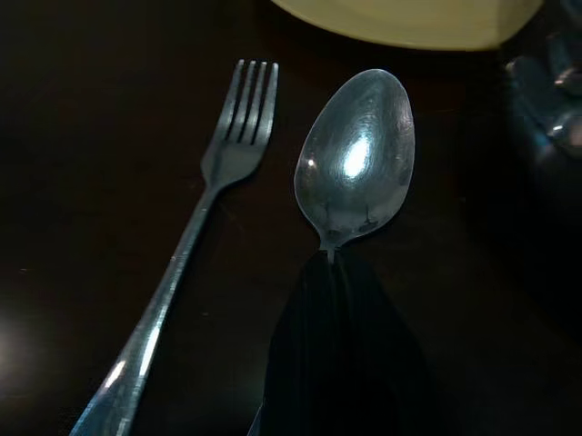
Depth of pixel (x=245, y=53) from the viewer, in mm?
162 mm
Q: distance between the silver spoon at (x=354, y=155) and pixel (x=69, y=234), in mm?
95 mm
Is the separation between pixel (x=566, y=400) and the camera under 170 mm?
yes
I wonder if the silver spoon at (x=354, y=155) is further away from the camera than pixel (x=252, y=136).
no
